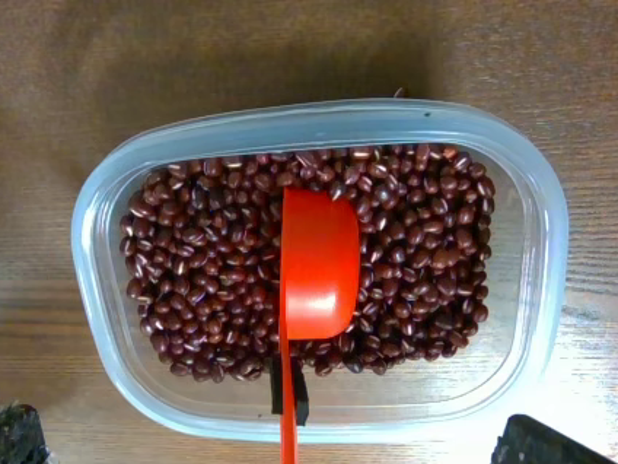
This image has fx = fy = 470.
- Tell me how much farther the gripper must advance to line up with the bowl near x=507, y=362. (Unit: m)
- 0.064 metres
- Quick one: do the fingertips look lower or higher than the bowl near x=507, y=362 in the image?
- Lower
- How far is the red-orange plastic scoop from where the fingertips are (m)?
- 0.082 metres
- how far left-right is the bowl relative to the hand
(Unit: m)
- Right by 0.081 metres
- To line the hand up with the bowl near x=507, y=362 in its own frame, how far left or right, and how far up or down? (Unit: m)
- Right by 0.081 metres, then down by 0.030 metres
